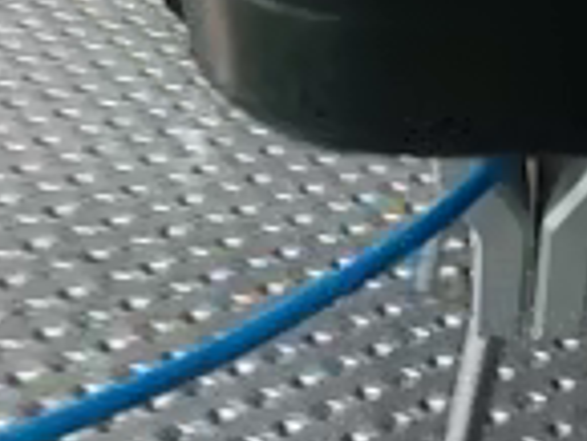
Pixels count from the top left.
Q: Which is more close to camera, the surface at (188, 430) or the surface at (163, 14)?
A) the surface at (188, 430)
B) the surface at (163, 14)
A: A) the surface at (188, 430)
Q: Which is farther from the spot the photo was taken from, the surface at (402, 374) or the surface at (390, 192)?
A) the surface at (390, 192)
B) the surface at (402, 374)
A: A) the surface at (390, 192)
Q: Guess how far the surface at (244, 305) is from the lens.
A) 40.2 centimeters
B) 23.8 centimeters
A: A) 40.2 centimeters
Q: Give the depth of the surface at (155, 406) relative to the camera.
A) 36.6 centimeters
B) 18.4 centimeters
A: A) 36.6 centimeters
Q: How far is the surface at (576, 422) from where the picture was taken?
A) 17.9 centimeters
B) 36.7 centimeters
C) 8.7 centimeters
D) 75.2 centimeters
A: B) 36.7 centimeters
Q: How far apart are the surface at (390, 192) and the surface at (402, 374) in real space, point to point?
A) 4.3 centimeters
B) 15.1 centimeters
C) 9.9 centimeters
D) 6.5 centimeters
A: C) 9.9 centimeters
